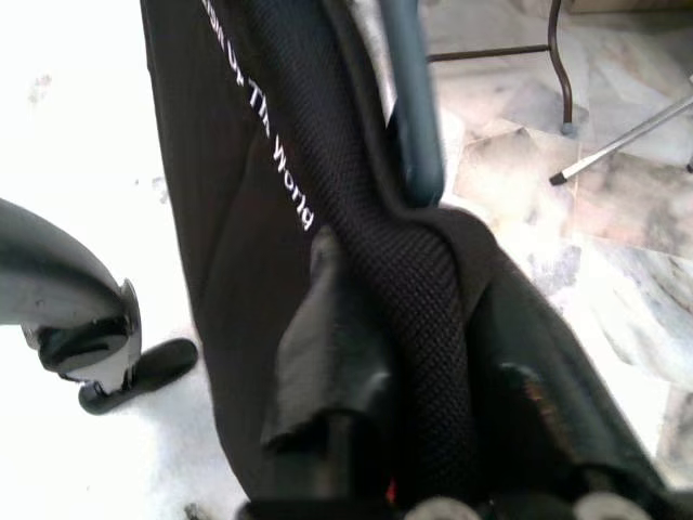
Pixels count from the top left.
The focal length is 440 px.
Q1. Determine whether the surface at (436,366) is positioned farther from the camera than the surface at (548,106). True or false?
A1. false

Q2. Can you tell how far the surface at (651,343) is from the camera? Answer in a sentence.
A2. Seen from the camera, the surface at (651,343) lies at a depth of 0.915 m.

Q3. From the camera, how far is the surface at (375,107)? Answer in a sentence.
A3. The camera sees the surface at (375,107) at a depth of 0.077 m.

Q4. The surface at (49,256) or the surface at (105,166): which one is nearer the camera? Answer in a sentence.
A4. The nearer to the camera, of the surface at (49,256) and the surface at (105,166), is the surface at (49,256).

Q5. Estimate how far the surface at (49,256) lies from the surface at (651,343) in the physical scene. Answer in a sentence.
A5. The Euclidean distance from the surface at (651,343) to the surface at (49,256) measures 1.069 m.

